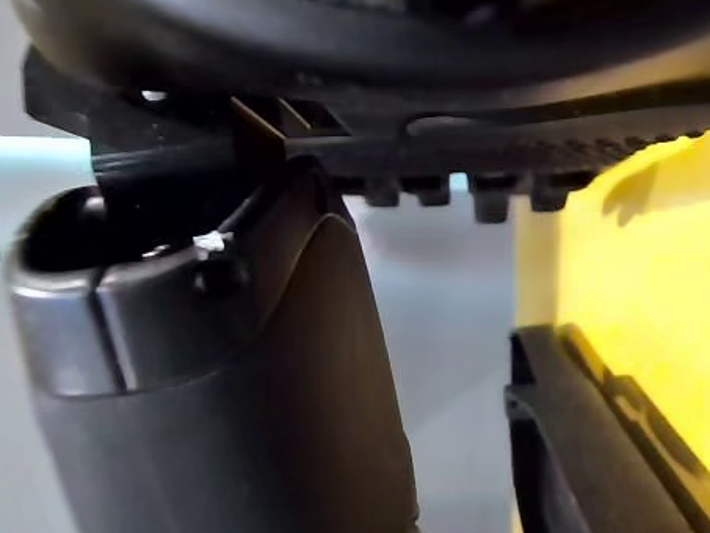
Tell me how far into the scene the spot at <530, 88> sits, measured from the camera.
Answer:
The spot at <530, 88> lies at roughly 2.3 inches from the camera.
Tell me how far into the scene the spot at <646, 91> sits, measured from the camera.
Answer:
The spot at <646, 91> lies at roughly 2.4 inches from the camera.
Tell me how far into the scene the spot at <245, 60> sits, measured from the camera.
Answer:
The spot at <245, 60> lies at roughly 2.3 inches from the camera.
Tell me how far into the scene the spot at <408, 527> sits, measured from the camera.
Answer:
The spot at <408, 527> lies at roughly 3.5 inches from the camera.
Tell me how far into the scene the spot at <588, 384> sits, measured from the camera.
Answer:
The spot at <588, 384> lies at roughly 5.3 inches from the camera.
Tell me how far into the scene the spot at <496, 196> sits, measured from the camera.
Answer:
The spot at <496, 196> lies at roughly 4.6 inches from the camera.
